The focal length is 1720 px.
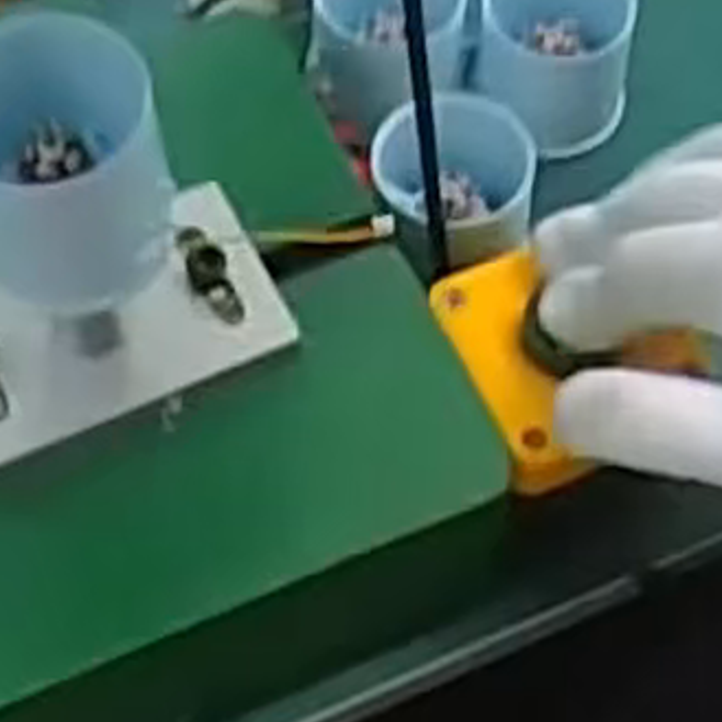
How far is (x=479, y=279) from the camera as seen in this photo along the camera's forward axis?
0.511 metres

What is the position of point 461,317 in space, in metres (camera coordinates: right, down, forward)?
(0.030, -0.013, 0.505)

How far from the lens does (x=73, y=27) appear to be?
0.409m

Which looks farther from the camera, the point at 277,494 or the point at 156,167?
the point at 277,494

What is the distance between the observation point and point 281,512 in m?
0.471

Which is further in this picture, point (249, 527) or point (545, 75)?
point (545, 75)

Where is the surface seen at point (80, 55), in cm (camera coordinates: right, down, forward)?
(-6.6, -7.2, 40.9)

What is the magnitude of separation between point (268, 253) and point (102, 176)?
10.6 cm

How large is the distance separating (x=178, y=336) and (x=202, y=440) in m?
0.030

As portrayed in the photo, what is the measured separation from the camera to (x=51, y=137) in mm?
413

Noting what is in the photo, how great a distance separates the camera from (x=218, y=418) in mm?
476

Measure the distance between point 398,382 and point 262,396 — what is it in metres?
0.038

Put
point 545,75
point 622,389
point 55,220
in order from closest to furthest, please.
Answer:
point 55,220
point 622,389
point 545,75

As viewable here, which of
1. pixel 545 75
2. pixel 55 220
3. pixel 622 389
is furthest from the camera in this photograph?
pixel 545 75

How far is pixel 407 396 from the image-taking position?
1.573ft

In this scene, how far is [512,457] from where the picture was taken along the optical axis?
48.1 centimetres

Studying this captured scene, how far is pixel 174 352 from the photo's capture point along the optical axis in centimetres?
48.0

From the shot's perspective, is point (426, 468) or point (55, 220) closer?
point (55, 220)

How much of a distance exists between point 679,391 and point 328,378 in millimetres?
101

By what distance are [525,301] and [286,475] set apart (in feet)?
0.291

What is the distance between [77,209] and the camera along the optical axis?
40.0 cm

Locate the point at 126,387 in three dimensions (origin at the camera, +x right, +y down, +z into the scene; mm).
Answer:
(-65, 7, 477)

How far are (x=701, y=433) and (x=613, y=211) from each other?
79 millimetres
